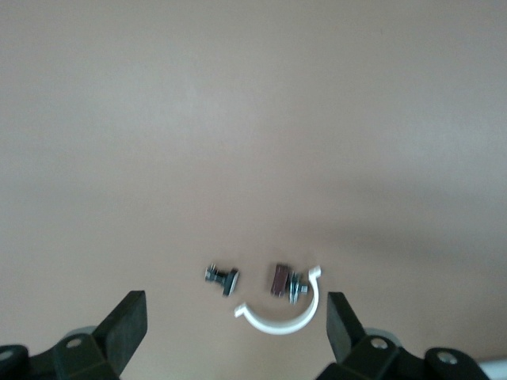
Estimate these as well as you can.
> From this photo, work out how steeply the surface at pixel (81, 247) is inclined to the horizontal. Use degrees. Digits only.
0
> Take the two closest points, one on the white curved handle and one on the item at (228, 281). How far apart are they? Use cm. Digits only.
3.7
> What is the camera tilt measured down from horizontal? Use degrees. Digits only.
81
